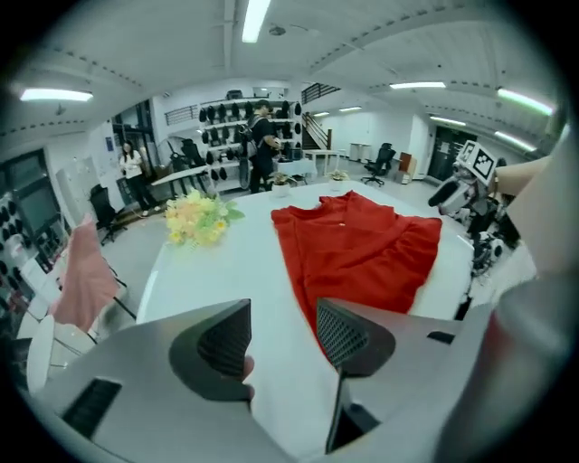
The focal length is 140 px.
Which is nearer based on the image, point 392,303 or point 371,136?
point 392,303

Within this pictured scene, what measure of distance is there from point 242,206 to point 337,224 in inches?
11.49

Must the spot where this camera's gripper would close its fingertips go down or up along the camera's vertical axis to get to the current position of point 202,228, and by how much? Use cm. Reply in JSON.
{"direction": "up", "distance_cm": 6.0}

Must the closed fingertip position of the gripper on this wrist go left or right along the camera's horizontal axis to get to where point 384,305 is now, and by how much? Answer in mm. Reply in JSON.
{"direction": "right", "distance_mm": 120}

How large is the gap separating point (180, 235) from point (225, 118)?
293.7 cm

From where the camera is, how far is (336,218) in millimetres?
329

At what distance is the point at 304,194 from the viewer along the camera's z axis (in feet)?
1.590

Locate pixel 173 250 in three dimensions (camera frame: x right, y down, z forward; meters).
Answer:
(-0.256, 0.042, 0.254)

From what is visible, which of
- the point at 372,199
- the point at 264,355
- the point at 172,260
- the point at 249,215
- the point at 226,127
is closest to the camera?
the point at 264,355

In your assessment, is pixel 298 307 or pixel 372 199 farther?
pixel 372 199

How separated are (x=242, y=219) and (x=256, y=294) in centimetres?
22.2

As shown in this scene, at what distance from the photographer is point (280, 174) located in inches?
16.89

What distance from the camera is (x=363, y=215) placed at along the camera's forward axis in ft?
1.068

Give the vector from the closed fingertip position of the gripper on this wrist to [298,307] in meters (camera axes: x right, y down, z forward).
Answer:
(0.009, 0.048, 0.058)

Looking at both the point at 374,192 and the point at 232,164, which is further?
the point at 232,164

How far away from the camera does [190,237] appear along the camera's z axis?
0.846 feet

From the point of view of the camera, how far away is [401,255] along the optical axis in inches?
7.80

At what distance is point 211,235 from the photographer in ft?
0.849

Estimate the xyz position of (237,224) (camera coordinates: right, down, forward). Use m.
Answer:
(-0.124, -0.017, 0.332)

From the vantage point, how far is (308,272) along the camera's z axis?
0.191 m

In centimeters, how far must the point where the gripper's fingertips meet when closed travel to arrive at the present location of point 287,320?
7.5

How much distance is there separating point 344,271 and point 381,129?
619.0 cm

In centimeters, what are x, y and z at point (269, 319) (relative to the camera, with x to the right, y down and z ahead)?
(-2.2, 11.3, 15.5)

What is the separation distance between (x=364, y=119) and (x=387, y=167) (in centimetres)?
296.2

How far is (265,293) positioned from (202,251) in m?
0.167

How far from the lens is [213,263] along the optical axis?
0.760 ft

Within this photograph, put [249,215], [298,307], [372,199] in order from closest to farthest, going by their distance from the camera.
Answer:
1. [298,307]
2. [249,215]
3. [372,199]
